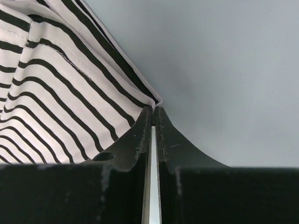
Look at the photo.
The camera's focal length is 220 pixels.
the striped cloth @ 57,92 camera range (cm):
19.4
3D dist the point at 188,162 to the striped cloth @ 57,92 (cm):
16.5
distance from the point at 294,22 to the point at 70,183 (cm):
15.5
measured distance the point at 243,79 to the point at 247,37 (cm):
2.9
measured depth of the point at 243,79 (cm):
14.4
